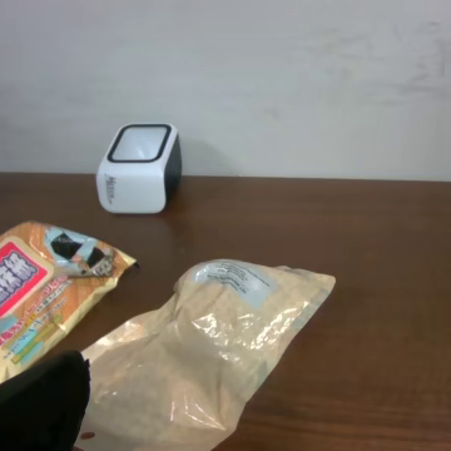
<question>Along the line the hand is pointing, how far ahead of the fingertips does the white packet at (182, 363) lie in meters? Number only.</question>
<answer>0.132</answer>
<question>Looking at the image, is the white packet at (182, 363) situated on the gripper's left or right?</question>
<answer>left</answer>
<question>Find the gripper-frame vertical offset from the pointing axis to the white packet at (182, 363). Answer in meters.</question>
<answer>down: 0.123</answer>
